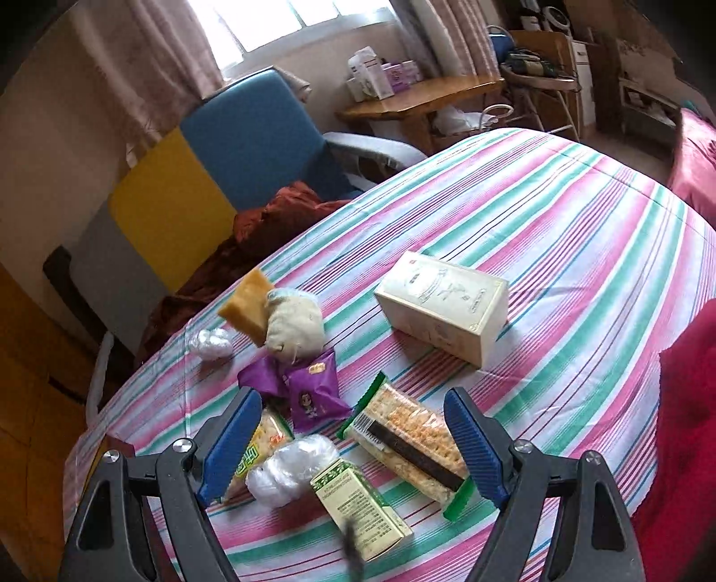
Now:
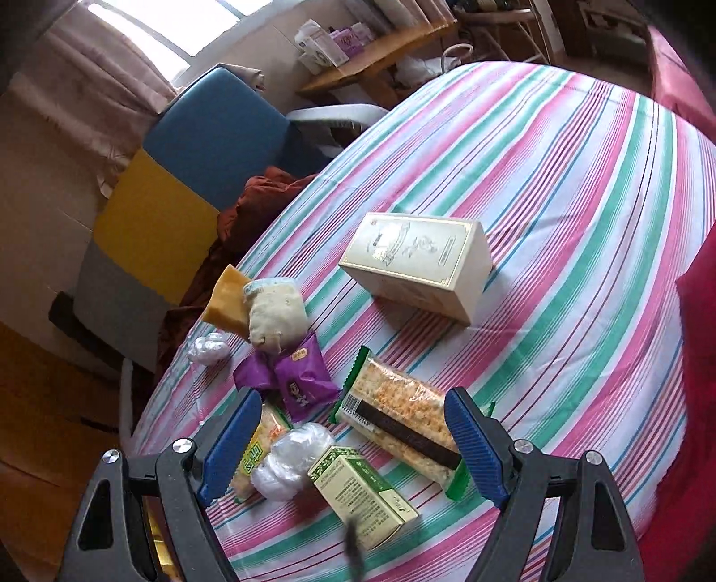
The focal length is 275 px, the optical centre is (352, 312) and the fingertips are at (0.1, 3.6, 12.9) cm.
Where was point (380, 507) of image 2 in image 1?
[384, 520]
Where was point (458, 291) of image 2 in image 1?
[482, 337]
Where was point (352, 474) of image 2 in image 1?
[359, 487]
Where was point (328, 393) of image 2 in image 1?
[339, 409]
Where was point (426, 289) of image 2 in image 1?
[454, 331]
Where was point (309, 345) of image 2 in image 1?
[328, 361]
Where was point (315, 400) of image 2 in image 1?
[324, 414]
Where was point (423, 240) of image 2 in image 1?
[457, 287]
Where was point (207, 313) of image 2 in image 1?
[225, 309]
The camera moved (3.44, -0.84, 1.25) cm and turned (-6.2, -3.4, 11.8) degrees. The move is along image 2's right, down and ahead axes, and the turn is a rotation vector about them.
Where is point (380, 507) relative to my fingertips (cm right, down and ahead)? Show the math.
Match in image 1: (384, 520)
Lens distortion: too large to triangulate
Depth ≈ 12.8 cm
Right of the camera ≈ 1.6 cm
Down from the camera ≈ 11.2 cm
Offset = (right, down, depth) - fingertips = (1.6, 11.2, 12.8) - (0.1, 3.6, 12.9) = (1.5, 7.6, -0.1) cm
Is that point where the fingertips would close? no
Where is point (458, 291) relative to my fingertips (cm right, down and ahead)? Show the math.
Match in image 1: (482, 337)
Lens distortion: too large to triangulate
Depth ≈ 14.6 cm
Right of the camera ≈ 5.9 cm
Down from the camera ≈ -1.2 cm
Offset = (right, down, depth) - fingertips = (5.9, -1.2, 14.6) - (0.1, 3.6, 12.9) = (5.8, -4.8, 1.7) cm
Is that point where the fingertips would close? no
